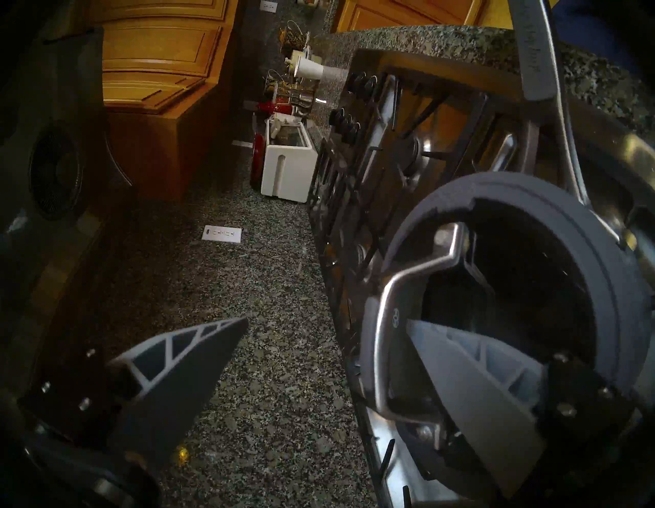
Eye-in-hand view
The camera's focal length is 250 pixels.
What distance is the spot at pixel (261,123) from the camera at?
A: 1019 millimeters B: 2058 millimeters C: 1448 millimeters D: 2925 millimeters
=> A
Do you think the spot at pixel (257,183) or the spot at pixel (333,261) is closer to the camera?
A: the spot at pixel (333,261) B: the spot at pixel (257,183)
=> A
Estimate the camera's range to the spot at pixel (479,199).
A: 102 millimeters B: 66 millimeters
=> A
